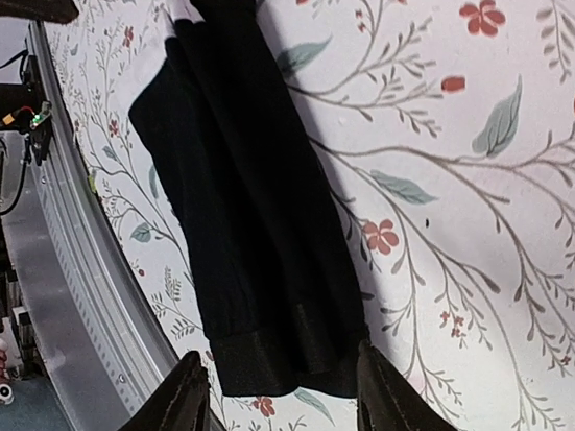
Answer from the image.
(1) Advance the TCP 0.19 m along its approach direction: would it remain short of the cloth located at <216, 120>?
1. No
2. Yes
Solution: 1
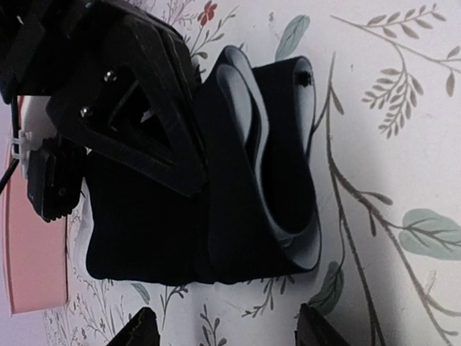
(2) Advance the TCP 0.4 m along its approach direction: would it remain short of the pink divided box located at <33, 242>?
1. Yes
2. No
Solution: 2
